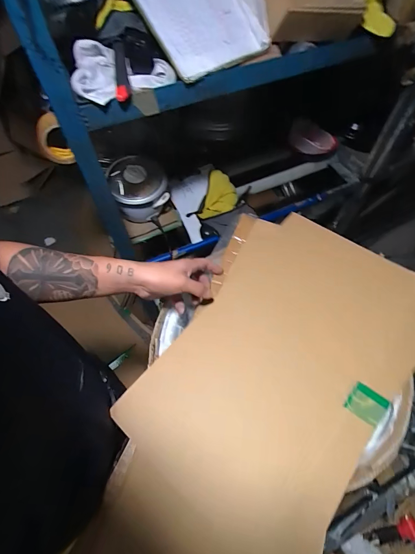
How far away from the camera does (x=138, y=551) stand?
0.41 metres

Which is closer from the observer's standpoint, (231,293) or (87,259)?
(87,259)

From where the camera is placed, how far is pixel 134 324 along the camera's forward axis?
1716 mm

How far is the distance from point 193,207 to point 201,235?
0.424 feet

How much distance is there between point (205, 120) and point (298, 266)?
1058 millimetres

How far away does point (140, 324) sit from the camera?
171.4 cm

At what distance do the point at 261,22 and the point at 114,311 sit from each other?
1.48 meters

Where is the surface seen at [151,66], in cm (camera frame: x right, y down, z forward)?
(-11.1, -41.6, 59.2)

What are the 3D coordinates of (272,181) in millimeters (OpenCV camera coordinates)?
(283, -413, 1294)

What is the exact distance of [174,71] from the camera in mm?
598

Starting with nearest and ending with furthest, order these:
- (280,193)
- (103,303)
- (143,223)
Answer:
(143,223), (103,303), (280,193)

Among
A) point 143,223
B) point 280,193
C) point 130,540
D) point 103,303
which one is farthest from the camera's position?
point 280,193

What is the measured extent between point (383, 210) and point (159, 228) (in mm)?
1407

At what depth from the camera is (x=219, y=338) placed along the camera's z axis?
0.58m

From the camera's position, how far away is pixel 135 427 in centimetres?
51.5

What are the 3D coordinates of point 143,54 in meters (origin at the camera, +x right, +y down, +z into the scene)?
(-0.132, -0.460, 0.620)

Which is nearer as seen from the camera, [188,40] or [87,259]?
[87,259]

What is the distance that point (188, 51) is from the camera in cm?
60.4

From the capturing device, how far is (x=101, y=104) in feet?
1.81

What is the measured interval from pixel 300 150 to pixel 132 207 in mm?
802

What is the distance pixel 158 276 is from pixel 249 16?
61.7 centimetres

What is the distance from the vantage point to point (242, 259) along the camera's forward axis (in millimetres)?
602

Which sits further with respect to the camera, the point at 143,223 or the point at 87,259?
the point at 143,223
